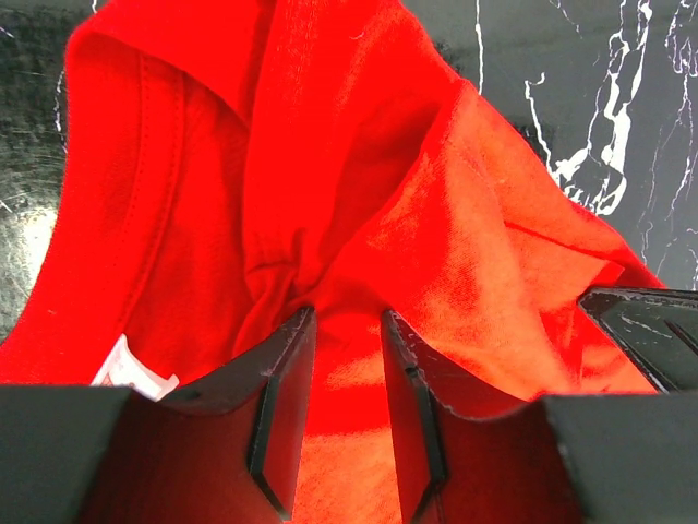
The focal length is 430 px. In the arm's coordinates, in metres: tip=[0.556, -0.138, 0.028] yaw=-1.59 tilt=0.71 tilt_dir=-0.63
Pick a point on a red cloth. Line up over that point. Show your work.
Red cloth: at (277, 157)
Going straight down, the gripper lands at: (345, 321)
Offset right in the image ≈ -0.022 m
Offset up in the image ≈ 0.056 m
Image right, in the arm's axes = (cos(yaw), sin(yaw)) = (cos(-1.59), sin(-1.59)) = (-0.019, -1.000)
Image up, in the arm's axes = (-sin(yaw), cos(yaw)) = (1.000, -0.019)
Move = offset right × image right + offset up × image up = -0.022 × (-0.019, -1.000) + 0.056 × (1.000, -0.019) = (0.056, 0.021) m
Target = tip + move = (0.556, -0.138) + (0.056, 0.021) = (0.612, -0.117) m
Length of the move = √(0.056² + 0.021²) = 0.060 m
Lined up to begin with (within 0.02 m)? 0.060 ≥ 0.02, so no
